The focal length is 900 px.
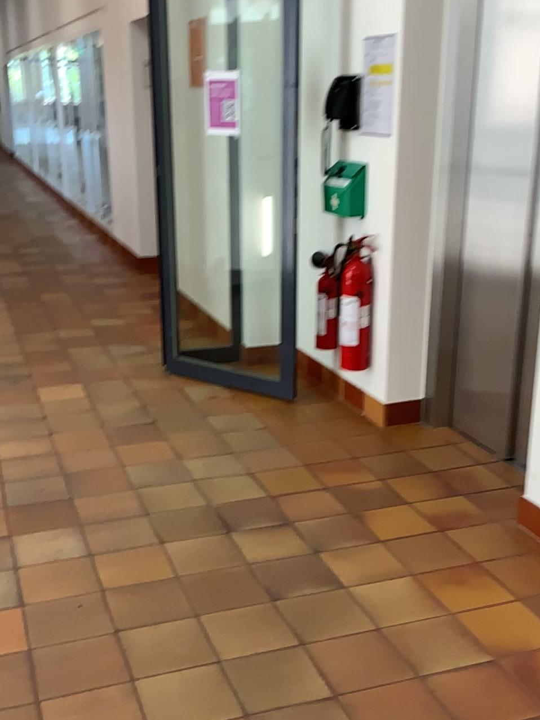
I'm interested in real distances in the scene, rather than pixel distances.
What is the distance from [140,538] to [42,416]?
1.38 metres

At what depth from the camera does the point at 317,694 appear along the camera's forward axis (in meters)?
2.39

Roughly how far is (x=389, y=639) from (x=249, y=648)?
414mm

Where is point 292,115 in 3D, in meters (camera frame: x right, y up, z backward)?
(0.11, 1.16, -4.31)

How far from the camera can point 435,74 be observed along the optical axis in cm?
396

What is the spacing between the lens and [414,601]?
284 cm

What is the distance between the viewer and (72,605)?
2798mm

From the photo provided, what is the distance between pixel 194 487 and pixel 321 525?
0.59 metres

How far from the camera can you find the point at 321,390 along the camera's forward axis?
4.76 metres

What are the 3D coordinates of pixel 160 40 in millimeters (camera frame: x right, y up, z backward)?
(-576, 1692, -4786)

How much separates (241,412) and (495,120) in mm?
1804

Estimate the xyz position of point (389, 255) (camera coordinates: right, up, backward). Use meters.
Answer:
(0.55, 0.48, -4.17)

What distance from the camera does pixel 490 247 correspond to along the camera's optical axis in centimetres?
400

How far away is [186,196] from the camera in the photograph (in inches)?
193

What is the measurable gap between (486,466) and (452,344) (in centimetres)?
65

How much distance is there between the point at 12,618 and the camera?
8.93 feet

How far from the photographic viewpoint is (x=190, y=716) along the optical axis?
7.57ft
